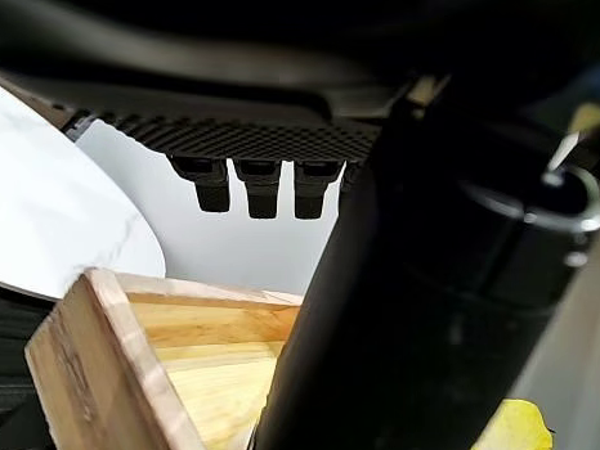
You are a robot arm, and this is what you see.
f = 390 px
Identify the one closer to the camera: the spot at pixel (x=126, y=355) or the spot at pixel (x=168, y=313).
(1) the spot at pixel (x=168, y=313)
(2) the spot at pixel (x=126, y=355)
(2)
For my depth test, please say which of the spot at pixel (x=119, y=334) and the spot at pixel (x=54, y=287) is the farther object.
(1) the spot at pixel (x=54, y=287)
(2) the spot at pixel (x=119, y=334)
(1)
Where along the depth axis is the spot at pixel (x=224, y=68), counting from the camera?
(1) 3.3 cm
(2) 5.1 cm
(2)
